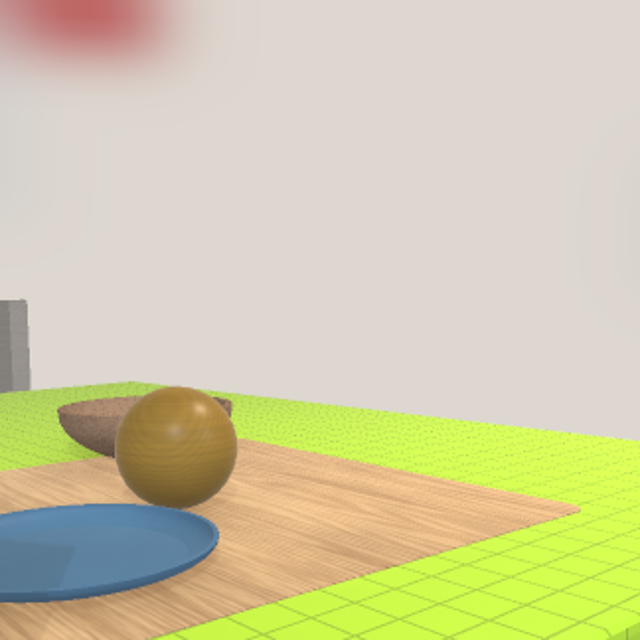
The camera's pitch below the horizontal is 1 deg.
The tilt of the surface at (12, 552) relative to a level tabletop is 0 deg.
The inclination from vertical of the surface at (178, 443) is 13 deg.
